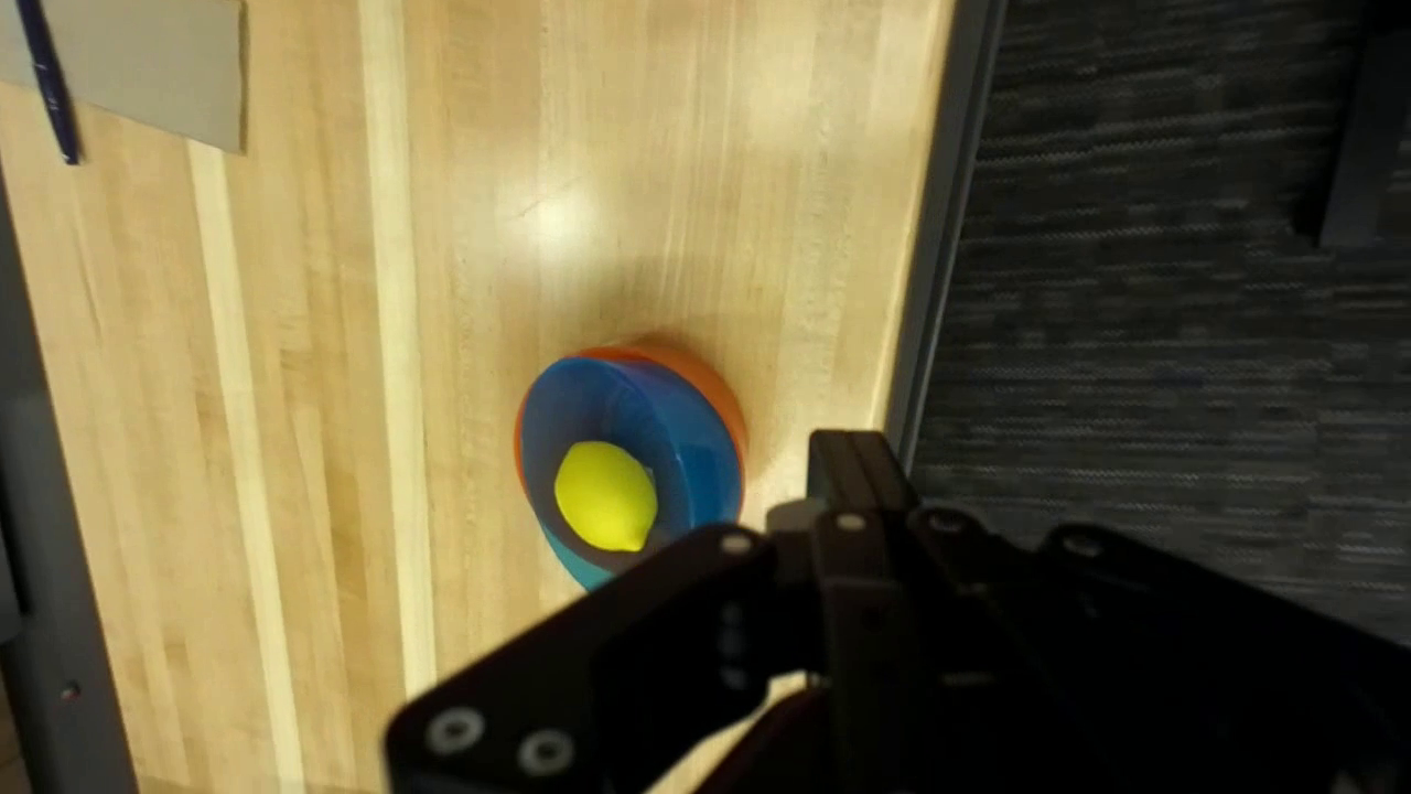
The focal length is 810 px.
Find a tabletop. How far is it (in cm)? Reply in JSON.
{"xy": [718, 199], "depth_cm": 37.5}
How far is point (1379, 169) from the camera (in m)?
1.049
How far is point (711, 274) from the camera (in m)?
0.388
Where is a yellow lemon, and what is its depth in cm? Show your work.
Location: (604, 495)
Edge pixels: (557, 473), (655, 520)
Apparent size = sqrt((655 - 557)**2 + (520 - 473)**2) = 109 px
True size ~ 5.3 cm
Depth = focal length * true size / apparent size = 810 * 5.3 / 109 = 39.4 cm
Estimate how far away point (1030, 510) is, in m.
1.429
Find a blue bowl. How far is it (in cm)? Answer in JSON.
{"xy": [684, 441], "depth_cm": 33.1}
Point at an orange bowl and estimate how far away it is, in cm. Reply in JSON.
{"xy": [721, 389], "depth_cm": 38.6}
